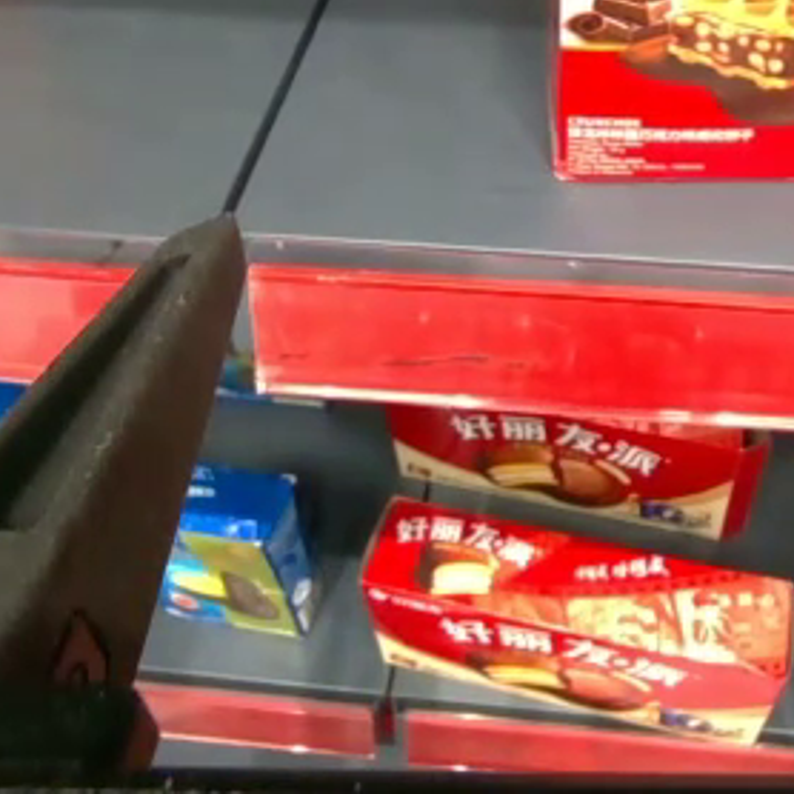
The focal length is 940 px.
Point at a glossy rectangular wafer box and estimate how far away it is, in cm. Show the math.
Position in the image: (632, 635)
Edges: (365, 578), (786, 669)
Size in pixels = √((786 − 365)² + (669 − 578)²) = 431 px
Real size ≈ 23.6 cm
Depth = focal length × real size / size in pixels = 940 × 23.6 / 431 = 51.5 cm
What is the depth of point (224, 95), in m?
0.339
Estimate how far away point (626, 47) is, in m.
0.266
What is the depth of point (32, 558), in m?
0.072
